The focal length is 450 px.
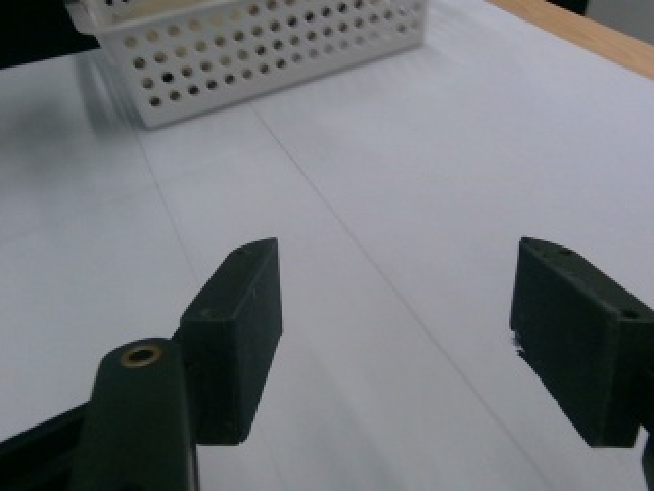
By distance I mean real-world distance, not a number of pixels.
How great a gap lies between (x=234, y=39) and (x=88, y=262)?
198 millimetres

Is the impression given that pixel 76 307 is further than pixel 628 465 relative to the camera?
Yes

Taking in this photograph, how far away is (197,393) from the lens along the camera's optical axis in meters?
0.075

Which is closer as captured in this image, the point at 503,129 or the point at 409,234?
the point at 409,234

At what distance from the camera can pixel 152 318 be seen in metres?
0.246

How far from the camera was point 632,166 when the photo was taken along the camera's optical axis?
290mm

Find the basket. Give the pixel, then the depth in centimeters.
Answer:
(262, 39), 35.7 centimeters

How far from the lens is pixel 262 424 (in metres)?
0.202

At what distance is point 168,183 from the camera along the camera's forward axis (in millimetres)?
319

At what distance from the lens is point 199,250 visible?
0.275 m

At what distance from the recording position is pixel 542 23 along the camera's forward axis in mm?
459

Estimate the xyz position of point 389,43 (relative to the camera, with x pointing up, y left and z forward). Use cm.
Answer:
(18.6, -5.8, 40.6)

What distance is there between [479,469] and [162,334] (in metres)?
0.167

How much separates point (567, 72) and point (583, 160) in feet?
0.410

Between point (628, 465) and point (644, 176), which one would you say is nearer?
point (628, 465)

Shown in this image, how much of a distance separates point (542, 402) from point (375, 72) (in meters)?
0.308

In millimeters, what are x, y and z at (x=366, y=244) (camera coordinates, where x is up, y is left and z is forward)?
(1, -24, 266)

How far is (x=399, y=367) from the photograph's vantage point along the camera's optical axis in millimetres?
213
